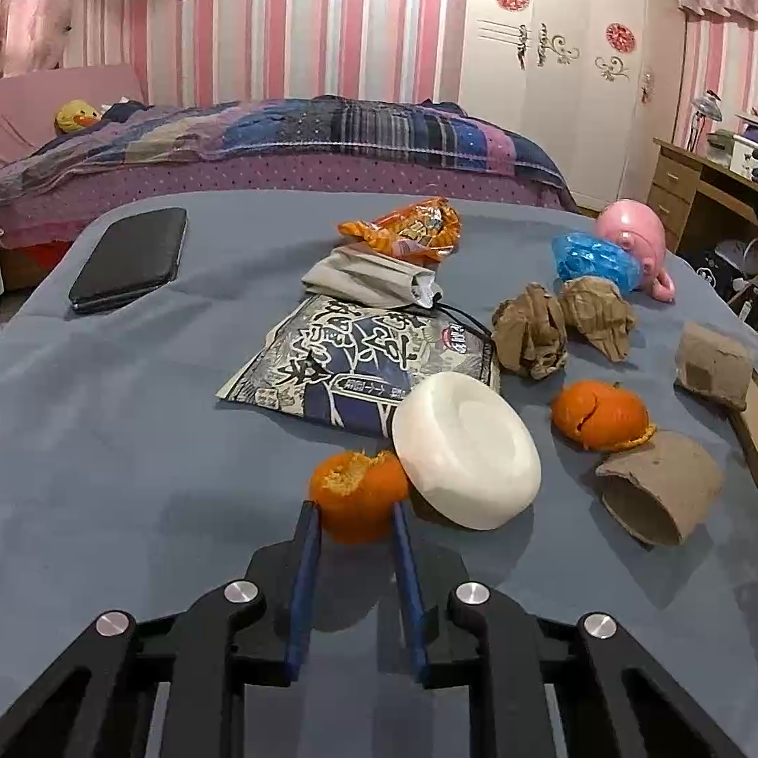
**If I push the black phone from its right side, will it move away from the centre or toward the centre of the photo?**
away from the centre

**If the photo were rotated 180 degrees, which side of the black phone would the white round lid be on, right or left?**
left

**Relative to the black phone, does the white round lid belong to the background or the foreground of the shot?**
the foreground

